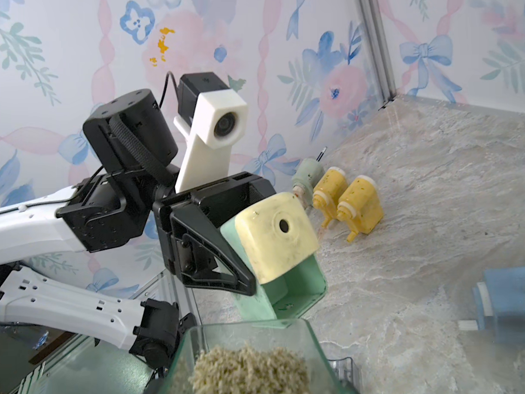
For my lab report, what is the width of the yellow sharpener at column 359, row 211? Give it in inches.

3.2 in

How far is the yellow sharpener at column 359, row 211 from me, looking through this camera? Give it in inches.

20.1 in

